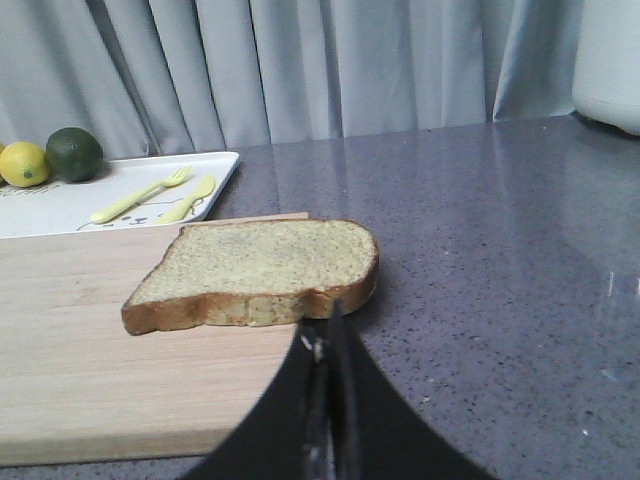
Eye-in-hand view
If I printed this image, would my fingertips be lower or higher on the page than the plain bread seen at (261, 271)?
Lower

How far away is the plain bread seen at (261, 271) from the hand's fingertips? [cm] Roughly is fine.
Approximately 18 cm

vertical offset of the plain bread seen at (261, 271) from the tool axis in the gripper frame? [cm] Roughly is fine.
Down by 6 cm

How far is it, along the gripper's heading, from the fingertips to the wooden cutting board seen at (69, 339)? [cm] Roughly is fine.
Approximately 14 cm

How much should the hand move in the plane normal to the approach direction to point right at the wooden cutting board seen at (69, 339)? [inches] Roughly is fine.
Left by 6 in, then down by 3 in

